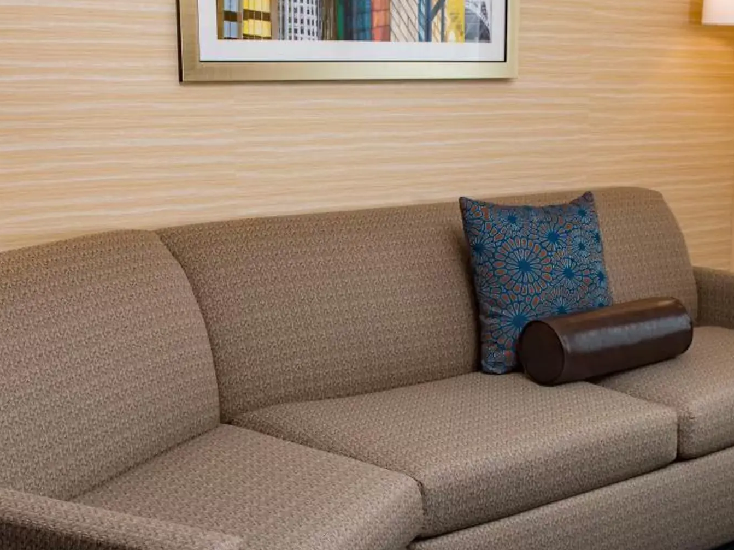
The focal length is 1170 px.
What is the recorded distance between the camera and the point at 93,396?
7.52ft

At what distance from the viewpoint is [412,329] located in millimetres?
3004

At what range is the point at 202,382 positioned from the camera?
2.63 meters

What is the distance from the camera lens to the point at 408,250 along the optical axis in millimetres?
3098

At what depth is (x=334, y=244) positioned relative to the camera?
299 cm

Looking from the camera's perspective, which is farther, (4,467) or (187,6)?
(187,6)

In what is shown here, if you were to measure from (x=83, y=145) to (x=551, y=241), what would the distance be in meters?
1.23

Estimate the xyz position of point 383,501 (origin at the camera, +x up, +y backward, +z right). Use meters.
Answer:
(-0.43, -2.20, 0.03)

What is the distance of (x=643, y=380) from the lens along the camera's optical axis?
3.00m

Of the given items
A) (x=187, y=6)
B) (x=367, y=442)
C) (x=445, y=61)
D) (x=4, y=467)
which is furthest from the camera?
(x=445, y=61)

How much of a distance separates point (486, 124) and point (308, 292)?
3.46 ft

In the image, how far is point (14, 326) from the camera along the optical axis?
220cm

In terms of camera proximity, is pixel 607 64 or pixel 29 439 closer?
pixel 29 439

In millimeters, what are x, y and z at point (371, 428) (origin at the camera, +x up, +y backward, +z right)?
(-342, -2594, 11)

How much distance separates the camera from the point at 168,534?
165 cm

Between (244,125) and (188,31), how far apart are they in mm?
297

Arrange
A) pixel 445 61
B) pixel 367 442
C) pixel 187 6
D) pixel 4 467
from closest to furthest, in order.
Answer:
pixel 4 467, pixel 367 442, pixel 187 6, pixel 445 61

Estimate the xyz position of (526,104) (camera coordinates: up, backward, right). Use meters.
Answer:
(0.54, -3.72, 0.50)

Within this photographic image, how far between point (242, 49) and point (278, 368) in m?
0.87

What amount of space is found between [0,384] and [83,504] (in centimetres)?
33

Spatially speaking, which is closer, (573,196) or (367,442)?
(367,442)

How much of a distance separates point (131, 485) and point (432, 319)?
1.05 m

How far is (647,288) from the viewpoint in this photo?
353cm
